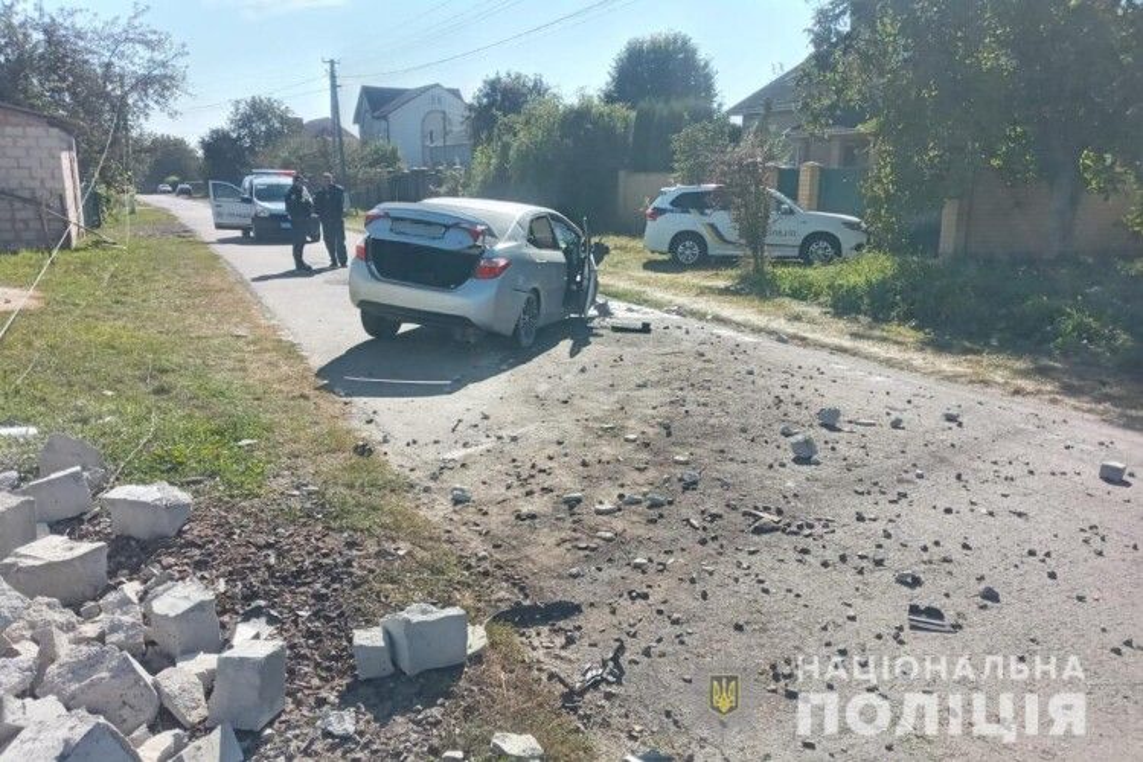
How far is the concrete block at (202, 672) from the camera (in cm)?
352.9
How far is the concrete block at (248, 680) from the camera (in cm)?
331.2
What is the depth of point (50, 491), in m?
4.910
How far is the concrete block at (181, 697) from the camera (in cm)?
333.4
